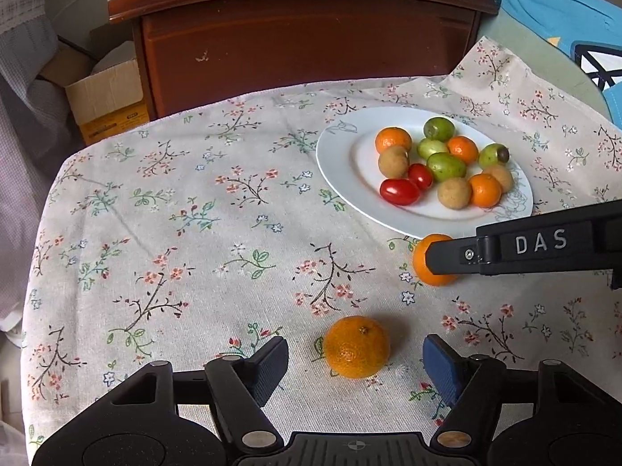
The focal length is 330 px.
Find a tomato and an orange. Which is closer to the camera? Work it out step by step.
Tomato: pixel (400, 192), depth ≈ 24.7 cm
Orange: pixel (355, 345), depth ≈ 16.0 cm
Compare the depths: 16.0 < 24.7
Answer: orange
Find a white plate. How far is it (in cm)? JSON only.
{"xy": [348, 156], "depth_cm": 28.3}
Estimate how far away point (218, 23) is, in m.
0.26
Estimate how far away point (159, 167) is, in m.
0.27
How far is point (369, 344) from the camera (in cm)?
16.1
